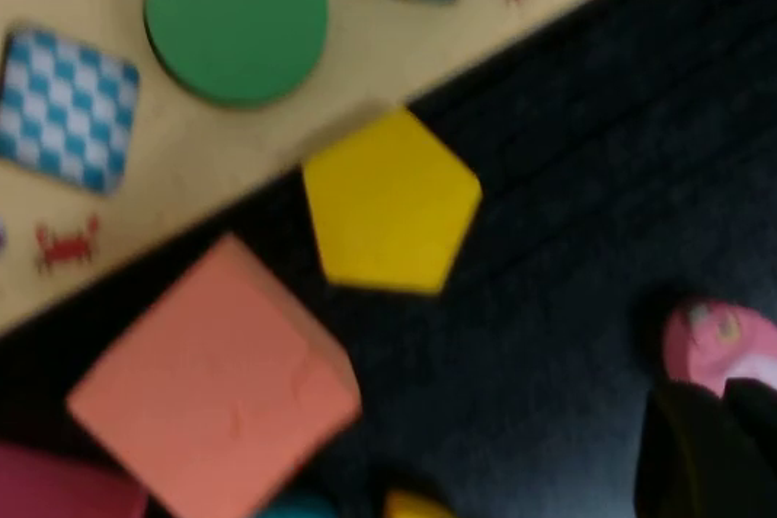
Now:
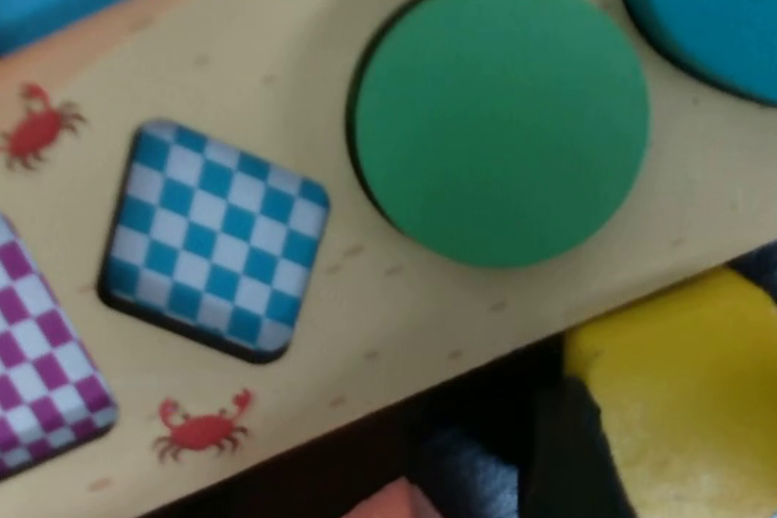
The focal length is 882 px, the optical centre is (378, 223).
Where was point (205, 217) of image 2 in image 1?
[60, 96]
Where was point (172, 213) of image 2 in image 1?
[37, 98]
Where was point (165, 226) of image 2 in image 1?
[32, 105]
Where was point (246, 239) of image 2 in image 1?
[89, 108]
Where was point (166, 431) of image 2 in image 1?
[40, 249]
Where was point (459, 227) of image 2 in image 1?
[220, 84]
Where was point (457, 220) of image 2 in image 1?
[219, 79]
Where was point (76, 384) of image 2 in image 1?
out of view
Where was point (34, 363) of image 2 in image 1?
out of view
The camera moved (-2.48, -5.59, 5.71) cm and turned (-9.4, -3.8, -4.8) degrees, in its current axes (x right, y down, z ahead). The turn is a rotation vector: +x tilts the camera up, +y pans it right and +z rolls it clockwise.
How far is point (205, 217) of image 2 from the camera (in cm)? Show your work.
Same point in image 1: (60, 96)
Lens distortion: small
With the camera's turn undone = (60, 96) rotated by (9.4, 3.8, 4.8) degrees = (131, -77)
Parallax in y = -77 - 217 = -294 px
Pixels from centre = -77 - 223 = -300 px
Depth = (focal length * move down - pixels from centre * move ahead) / parallax = (882 * (-5.59) - (-300) * 5.71) / (-294) = (-4930.38 - (-1713)) / (-294) = -3217.38 / (-294) = 10.9 cm
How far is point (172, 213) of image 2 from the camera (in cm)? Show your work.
Same point in image 1: (37, 98)
Lens distortion: small
With the camera's turn undone = (37, 98) rotated by (9.4, 3.8, 4.8) degrees = (108, -76)
Parallax in y = -76 - 213 = -289 px
Pixels from centre = -76 - 223 = -299 px
Depth = (focal length * move down - pixels from centre * move ahead) / parallax = (882 * (-5.59) - (-299) * 5.71) / (-289) = (-4930.38 - (-1707.29)) / (-289) = -3223.09 / (-289) = 11.2 cm
